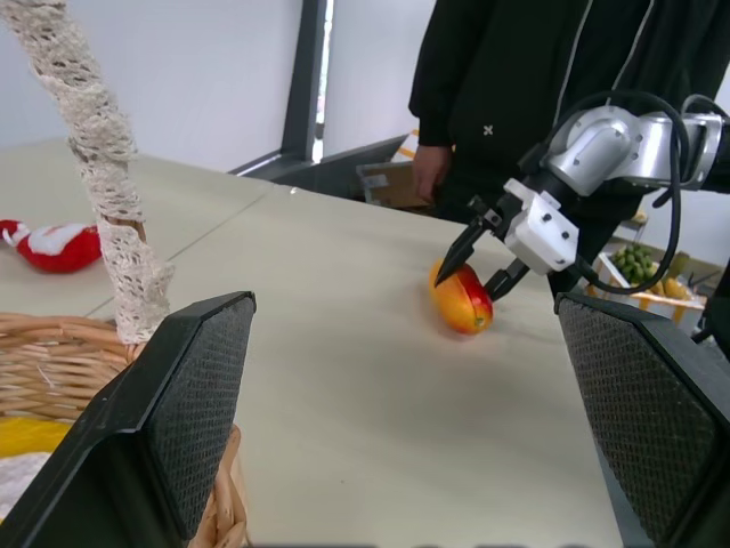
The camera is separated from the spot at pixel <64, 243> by 37.6 centimeters.
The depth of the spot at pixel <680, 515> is 6.3 centimeters.
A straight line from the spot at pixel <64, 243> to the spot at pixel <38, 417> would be 22.3 centimeters long.
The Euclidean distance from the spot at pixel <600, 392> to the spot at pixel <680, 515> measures 2.4 centimeters.
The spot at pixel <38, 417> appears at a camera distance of 20.2 centimeters.
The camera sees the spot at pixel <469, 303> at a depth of 37.9 centimeters.
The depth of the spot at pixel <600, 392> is 8.4 centimeters.
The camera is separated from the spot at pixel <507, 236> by 34.3 centimeters.
